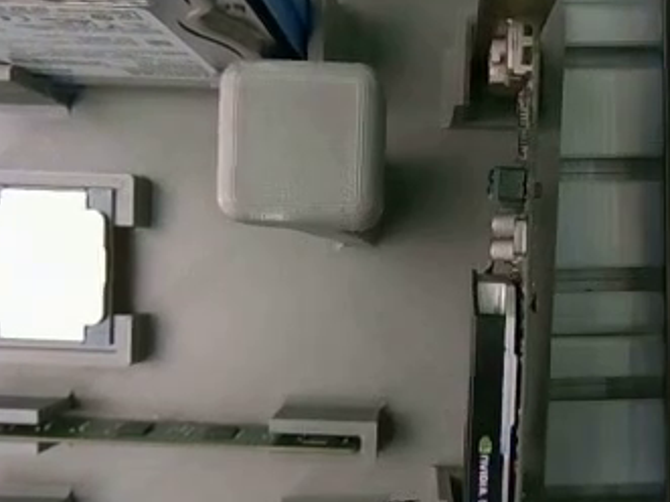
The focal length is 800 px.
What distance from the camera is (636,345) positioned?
276 mm

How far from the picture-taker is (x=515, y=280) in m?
0.207

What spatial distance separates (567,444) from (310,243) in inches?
4.65

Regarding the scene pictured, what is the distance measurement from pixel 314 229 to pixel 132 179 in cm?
13.9

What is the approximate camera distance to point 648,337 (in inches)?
10.85

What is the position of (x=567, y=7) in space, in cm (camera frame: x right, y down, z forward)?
(8.3, -8.7, 28.1)

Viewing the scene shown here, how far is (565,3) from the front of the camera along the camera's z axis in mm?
281

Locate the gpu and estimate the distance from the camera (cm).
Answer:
(494, 420), 20.3 cm

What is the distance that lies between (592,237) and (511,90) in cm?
7.5

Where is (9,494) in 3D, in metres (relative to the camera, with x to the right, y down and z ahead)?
(-0.114, 0.087, 0.294)

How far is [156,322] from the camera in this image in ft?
0.955

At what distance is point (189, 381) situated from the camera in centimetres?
29.0

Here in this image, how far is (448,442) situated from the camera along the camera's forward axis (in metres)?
0.279

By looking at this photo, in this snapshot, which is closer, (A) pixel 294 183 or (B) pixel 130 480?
(A) pixel 294 183

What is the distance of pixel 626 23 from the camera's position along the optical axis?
0.277m

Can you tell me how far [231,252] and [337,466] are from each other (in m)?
0.085
